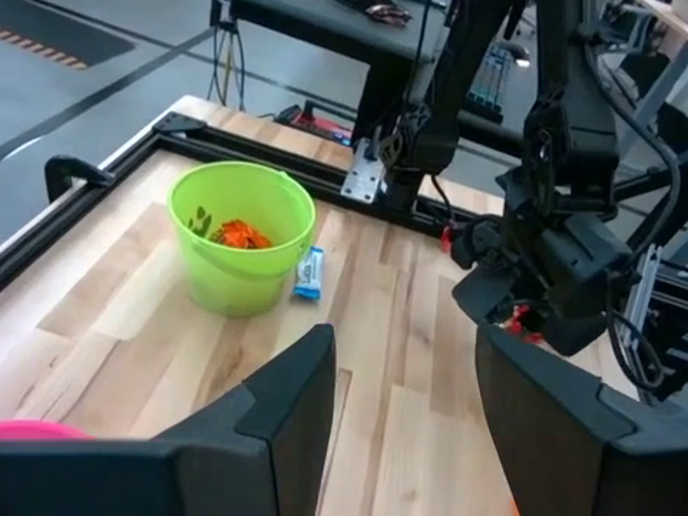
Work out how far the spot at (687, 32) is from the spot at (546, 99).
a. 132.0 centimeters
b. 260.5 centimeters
b.
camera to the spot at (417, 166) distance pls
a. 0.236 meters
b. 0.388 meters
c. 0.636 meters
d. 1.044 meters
c.
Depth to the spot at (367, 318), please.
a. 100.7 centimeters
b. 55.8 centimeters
b.
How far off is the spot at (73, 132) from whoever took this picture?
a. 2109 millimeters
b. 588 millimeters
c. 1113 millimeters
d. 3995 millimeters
a.
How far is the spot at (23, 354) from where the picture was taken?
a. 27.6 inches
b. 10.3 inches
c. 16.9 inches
c.
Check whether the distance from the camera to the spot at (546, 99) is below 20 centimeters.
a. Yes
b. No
b.
